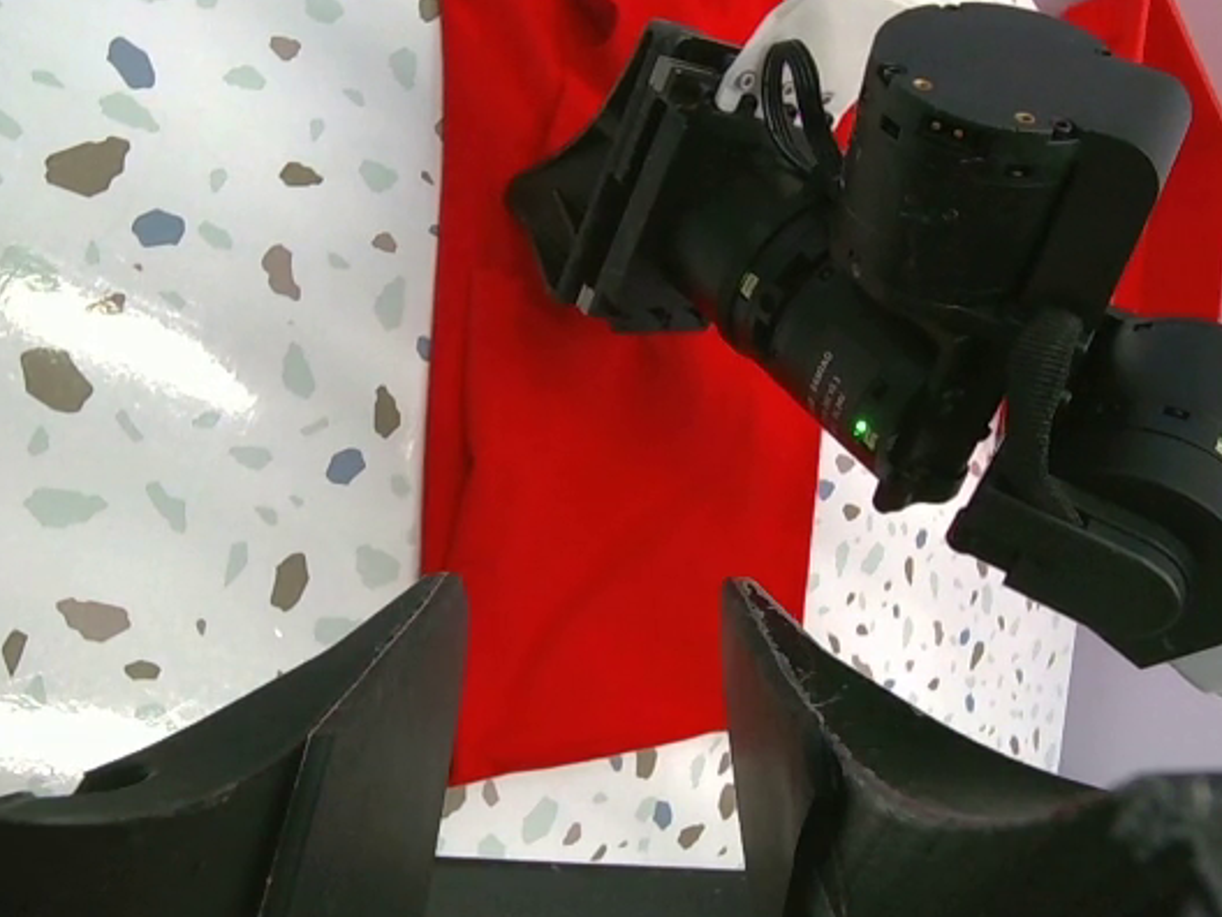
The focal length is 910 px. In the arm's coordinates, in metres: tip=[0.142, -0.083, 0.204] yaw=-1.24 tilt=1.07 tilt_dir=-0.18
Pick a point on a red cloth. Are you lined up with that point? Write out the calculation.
Red cloth: pixel (612, 471)
Spot straight below the gripper: (198, 541)
Gap right in the picture ≈ 0.174 m
Gap up in the picture ≈ 0.025 m
Picture right, in the arm's axes = (cos(yaw), sin(yaw)) = (cos(-1.24), sin(-1.24)) = (0.325, -0.946)
Picture up, in the arm's axes = (-sin(yaw), cos(yaw)) = (0.946, 0.325)
Move = gap right * picture right + gap up * picture up = 0.174 * (0.325, -0.946) + 0.025 * (0.946, 0.325) = (0.080, -0.156) m
Goal = tip + move = (0.142, -0.083) + (0.080, -0.156) = (0.222, -0.239) m
Distance to move = sqrt(0.080^2 + (-0.156)^2) = 0.175 m
Lined up (within 0.02 m)? 0.175 >= 0.02, so no
